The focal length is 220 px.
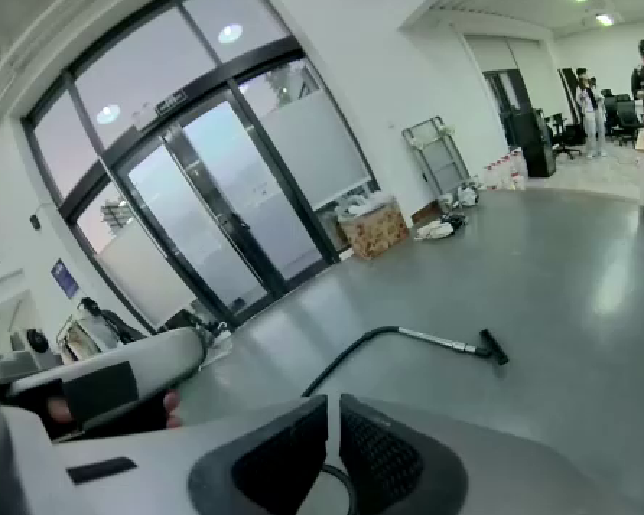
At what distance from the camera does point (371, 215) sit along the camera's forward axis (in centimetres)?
232.5

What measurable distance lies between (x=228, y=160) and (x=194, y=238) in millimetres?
972

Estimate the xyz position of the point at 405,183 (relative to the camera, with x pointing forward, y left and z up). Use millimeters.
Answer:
(2541, -993, 918)

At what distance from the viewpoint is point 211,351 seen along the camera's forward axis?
7.654 ft

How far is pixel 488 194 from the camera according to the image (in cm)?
241.2

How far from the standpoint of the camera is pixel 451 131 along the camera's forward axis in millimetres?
2337

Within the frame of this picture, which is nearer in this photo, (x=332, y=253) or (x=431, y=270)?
(x=431, y=270)

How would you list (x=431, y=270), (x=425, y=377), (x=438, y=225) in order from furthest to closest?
(x=438, y=225)
(x=431, y=270)
(x=425, y=377)

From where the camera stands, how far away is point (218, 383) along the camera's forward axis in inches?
68.64

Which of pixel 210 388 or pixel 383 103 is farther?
pixel 383 103

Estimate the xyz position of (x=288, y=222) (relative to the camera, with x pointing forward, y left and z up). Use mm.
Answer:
(2635, 407, 418)

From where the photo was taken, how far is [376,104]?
228.9cm

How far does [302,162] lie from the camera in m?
2.582

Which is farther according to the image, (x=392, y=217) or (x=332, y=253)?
(x=332, y=253)

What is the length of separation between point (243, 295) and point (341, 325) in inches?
61.38

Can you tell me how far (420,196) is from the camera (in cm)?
259.7

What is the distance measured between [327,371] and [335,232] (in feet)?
6.338

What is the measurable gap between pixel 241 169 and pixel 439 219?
2264 millimetres

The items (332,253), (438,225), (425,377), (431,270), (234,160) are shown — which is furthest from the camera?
(332,253)

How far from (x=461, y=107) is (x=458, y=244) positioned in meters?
2.246

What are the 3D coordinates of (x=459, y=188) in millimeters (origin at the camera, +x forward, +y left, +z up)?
(2448, -1705, 921)

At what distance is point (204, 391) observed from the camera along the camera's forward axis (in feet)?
5.689

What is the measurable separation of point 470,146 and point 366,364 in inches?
126.53
